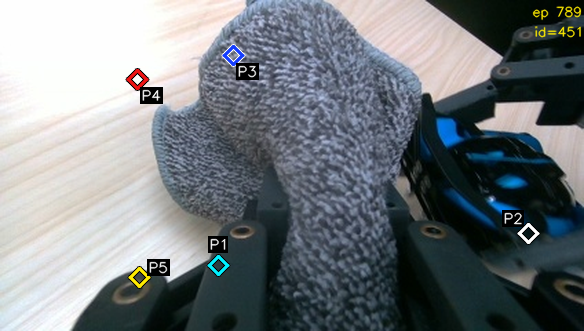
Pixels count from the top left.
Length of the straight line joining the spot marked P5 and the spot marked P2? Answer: 13.4 cm
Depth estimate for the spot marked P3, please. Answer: Somewhere near 9.2 cm.
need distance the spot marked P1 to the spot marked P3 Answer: About 6.2 cm, straight-line.
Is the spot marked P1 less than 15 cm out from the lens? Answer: yes
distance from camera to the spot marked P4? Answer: I'd estimate 19.3 cm.
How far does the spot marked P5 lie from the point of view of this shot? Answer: 6.1 cm.
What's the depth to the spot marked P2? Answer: Maybe 11.5 cm.
